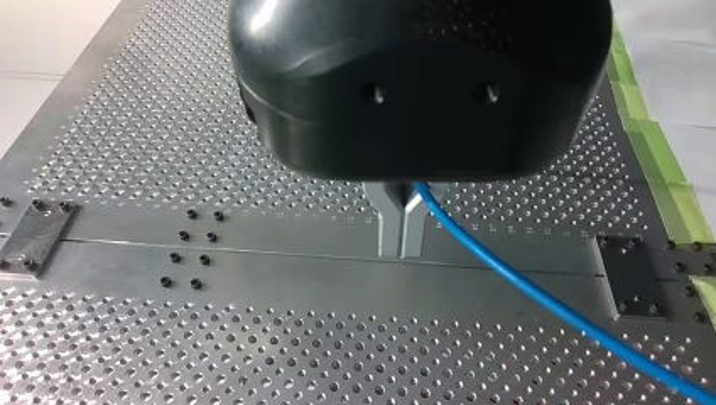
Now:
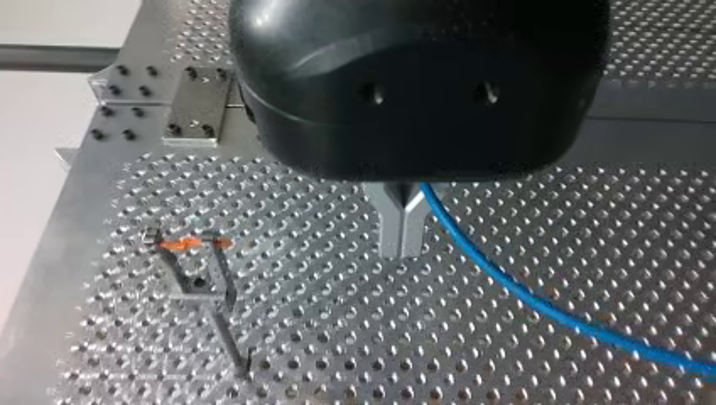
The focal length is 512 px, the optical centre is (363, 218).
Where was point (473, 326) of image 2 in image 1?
out of view
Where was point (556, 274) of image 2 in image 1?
out of view
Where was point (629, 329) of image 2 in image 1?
out of view
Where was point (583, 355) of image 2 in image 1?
out of view
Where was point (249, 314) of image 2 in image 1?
out of view
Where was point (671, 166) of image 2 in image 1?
[466, 318]
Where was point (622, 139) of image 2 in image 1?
[426, 287]
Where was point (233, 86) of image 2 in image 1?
[74, 220]
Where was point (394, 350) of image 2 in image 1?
out of view
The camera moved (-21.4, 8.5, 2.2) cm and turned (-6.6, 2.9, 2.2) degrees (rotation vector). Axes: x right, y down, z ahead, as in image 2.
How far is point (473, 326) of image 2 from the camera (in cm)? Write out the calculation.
In image 1: out of view, so can't triangulate
Depth ≈ 39.0 cm
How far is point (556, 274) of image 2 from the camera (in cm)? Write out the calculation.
In image 1: out of view, so can't triangulate
Depth ≈ 41.7 cm
